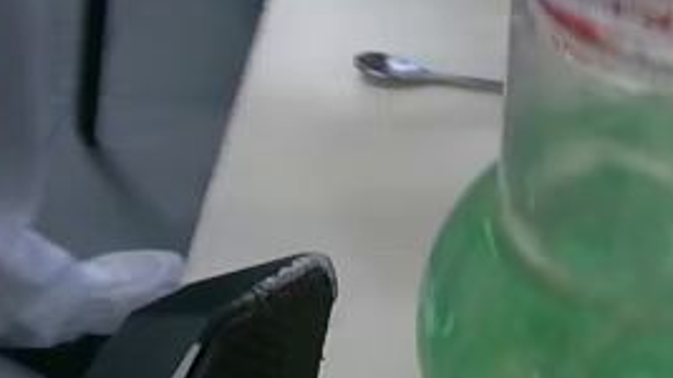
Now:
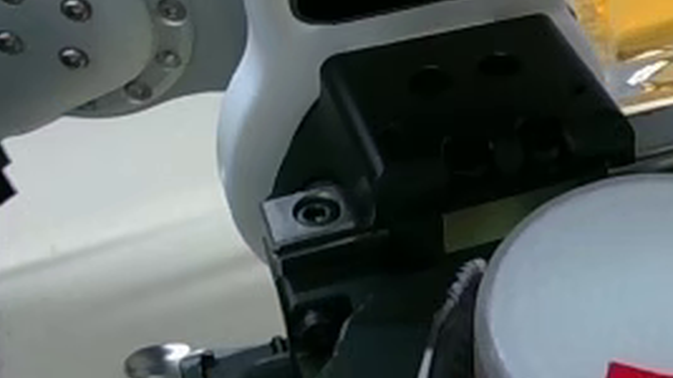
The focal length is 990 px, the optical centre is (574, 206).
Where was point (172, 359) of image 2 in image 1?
[393, 67]
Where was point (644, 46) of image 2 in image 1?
out of view
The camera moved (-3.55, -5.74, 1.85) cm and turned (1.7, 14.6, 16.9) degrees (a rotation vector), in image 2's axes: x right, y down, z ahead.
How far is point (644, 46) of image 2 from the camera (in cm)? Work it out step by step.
Match in image 1: out of view, so can't triangulate
Estimated depth: about 43.1 cm
